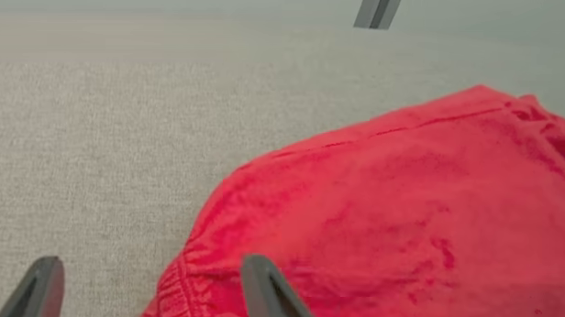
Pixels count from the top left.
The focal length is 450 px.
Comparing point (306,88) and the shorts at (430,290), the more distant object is point (306,88).
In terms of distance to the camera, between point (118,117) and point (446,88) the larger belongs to point (446,88).
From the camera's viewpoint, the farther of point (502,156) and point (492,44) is point (492,44).
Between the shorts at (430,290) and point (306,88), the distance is 8.3 inches.
